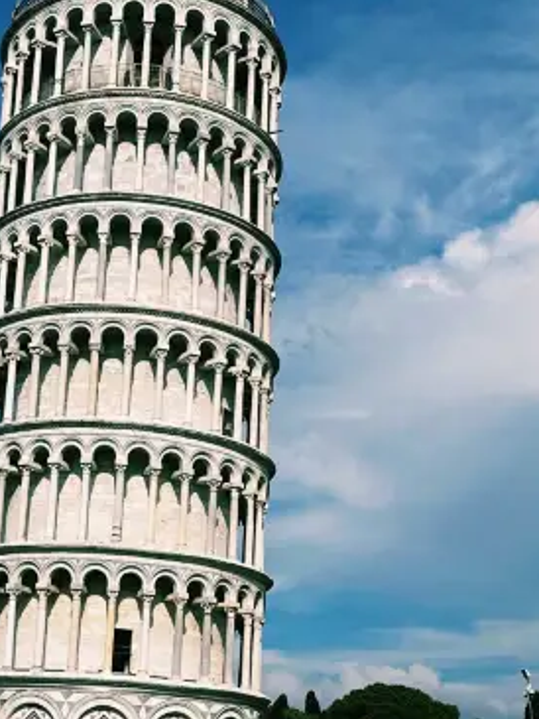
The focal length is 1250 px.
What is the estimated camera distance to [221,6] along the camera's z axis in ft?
181

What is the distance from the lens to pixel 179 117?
52320 mm

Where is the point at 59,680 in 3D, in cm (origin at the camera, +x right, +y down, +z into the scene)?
(-764, 1169, 4455)

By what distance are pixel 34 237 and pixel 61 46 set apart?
9296 millimetres

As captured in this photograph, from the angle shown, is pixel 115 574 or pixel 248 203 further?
pixel 248 203

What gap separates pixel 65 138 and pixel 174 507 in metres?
16.4

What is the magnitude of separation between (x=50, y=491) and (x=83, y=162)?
46.4 ft

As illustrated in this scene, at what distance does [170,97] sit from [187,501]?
16751 millimetres

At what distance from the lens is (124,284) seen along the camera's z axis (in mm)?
50564

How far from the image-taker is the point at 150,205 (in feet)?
167

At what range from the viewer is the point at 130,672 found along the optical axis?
149ft

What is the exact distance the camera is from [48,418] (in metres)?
48.0

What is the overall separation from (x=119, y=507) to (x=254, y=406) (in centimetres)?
838

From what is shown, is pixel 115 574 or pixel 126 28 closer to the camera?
pixel 115 574

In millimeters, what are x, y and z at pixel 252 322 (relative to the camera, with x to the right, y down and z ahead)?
(-783, -1588, 54068)

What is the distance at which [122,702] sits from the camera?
44.7 metres

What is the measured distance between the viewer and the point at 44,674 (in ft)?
146

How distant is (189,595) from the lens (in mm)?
47296

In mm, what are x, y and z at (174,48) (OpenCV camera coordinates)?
(-4137, -13164, 53942)

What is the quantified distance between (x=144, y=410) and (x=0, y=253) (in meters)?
10.0
